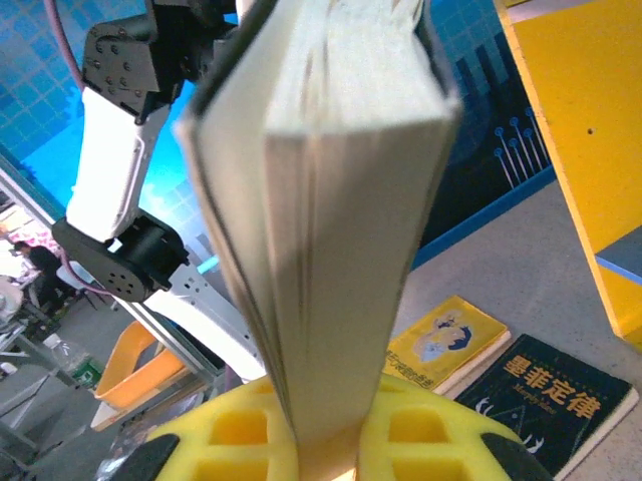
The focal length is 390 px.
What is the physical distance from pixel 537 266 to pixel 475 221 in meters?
0.22

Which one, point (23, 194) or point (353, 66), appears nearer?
point (353, 66)

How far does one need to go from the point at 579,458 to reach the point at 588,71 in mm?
374

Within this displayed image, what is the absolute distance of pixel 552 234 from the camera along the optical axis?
67.3cm

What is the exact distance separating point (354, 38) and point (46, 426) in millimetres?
4016

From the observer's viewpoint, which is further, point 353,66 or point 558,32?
point 558,32

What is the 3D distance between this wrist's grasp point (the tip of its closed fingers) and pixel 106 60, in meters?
0.32

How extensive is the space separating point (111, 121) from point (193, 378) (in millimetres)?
728

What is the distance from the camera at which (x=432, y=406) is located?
70 mm

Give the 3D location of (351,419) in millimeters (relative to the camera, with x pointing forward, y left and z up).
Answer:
(69, -5, -31)

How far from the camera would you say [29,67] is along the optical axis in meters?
0.65

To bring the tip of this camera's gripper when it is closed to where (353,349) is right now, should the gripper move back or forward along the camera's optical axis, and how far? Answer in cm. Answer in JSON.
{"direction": "back", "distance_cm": 3.5}

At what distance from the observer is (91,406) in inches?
116.35

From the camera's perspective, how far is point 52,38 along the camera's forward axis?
638 millimetres

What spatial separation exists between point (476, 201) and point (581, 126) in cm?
51.2

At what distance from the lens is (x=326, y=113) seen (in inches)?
1.61

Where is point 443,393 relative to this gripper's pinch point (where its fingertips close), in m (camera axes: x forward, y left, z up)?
(0.446, -0.166, -0.171)

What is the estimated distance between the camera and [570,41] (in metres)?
0.33

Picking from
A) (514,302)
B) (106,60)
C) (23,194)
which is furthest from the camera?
(23,194)

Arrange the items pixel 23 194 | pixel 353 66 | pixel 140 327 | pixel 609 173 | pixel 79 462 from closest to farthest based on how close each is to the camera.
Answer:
pixel 353 66 → pixel 609 173 → pixel 23 194 → pixel 140 327 → pixel 79 462

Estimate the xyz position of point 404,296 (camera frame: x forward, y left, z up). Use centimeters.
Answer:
(76.9, -16.1, -10.1)

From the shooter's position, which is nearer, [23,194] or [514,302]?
[514,302]

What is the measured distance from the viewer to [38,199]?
28.09 inches

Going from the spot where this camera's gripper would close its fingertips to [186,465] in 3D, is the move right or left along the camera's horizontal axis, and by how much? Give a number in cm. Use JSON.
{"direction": "left", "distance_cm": 2.1}

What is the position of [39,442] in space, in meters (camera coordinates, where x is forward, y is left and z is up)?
(2.912, 2.118, -1.484)

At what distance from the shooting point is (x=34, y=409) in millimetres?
3493

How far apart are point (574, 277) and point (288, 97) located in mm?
659
